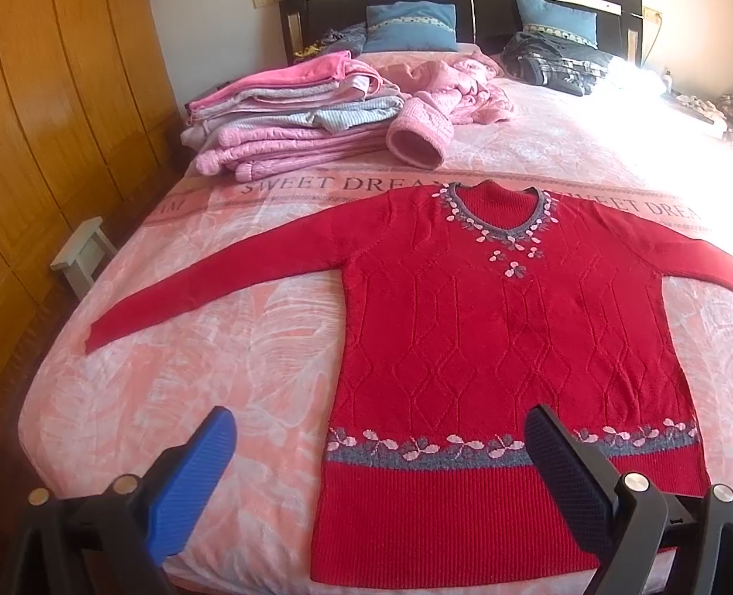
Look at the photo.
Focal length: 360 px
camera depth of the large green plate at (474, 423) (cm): large green plate not found
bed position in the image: (193, 375)
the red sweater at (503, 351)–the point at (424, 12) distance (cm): 165.2
